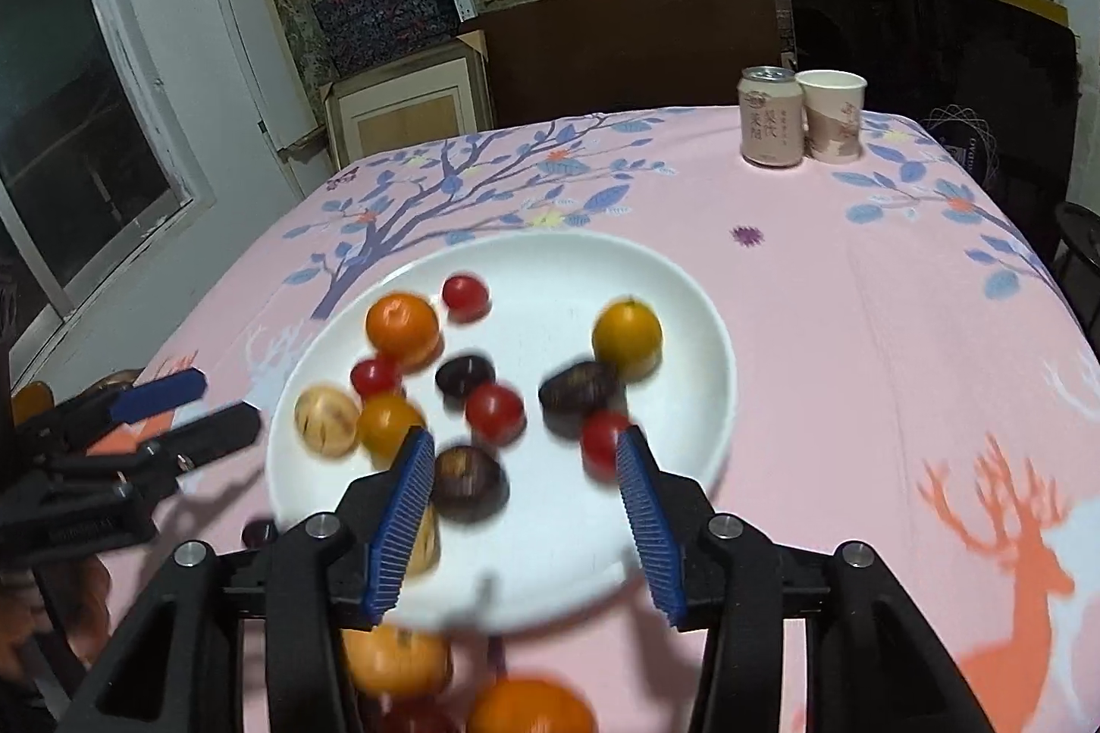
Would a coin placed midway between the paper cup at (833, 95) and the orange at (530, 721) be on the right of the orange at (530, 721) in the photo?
Yes.
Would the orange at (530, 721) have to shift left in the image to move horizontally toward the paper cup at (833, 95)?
No.
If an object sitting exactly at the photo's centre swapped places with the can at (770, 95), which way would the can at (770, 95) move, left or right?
Left.
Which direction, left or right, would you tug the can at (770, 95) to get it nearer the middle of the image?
Left.
